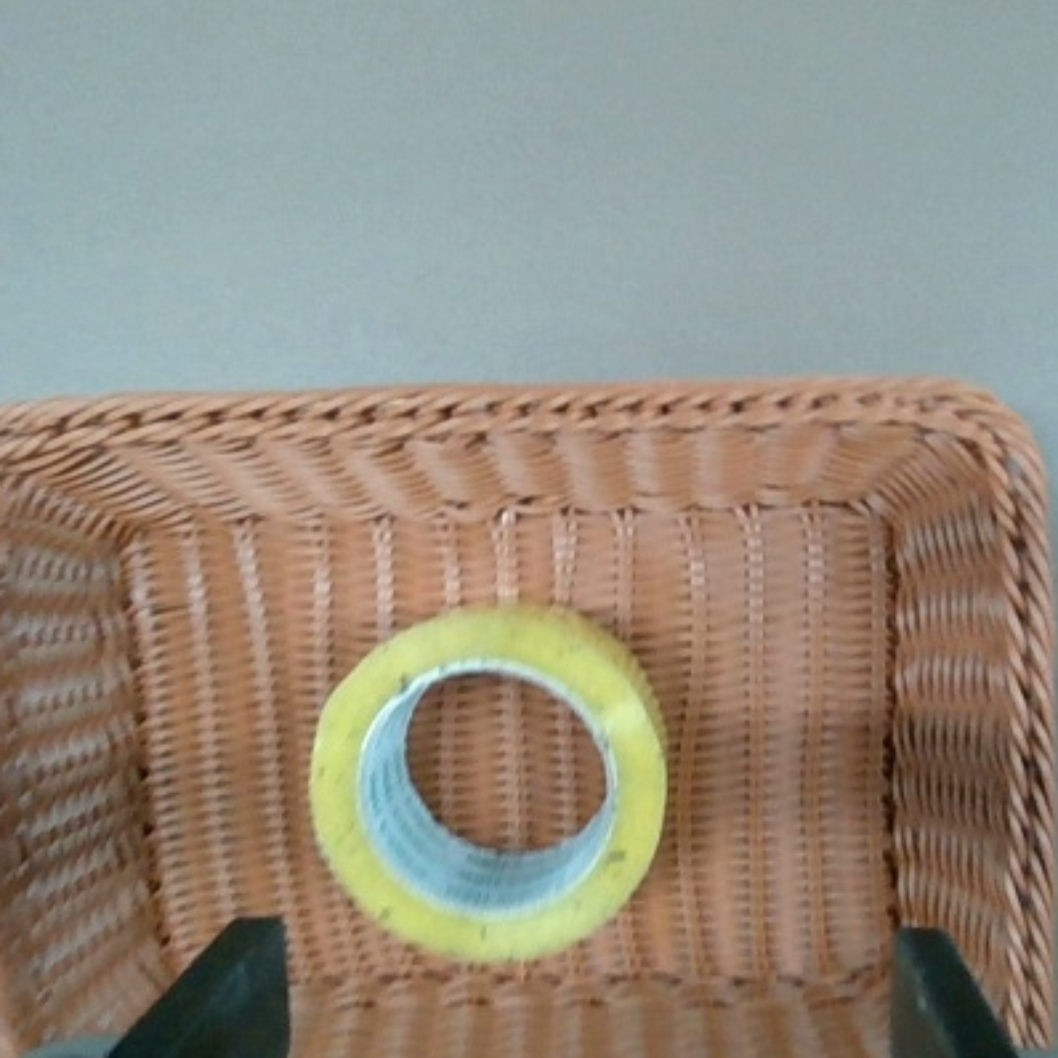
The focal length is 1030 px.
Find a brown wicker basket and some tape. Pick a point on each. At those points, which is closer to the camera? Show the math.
Brown wicker basket: at (160, 570), depth ~ 36.8 cm
Tape: at (463, 899), depth ~ 33.3 cm
Compare the depths: 33.3 < 36.8
Closer: tape
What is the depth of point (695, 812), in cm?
37.4
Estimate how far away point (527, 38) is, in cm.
35.7
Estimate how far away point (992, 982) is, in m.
0.331
